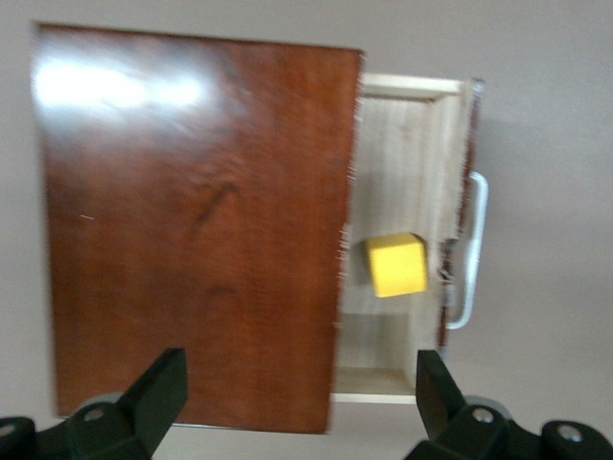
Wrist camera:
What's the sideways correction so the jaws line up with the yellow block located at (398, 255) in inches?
3.2 inches right.
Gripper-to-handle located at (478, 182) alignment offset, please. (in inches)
8.5 inches right; 3.3 inches up.
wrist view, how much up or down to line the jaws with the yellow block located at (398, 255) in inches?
0.4 inches up.
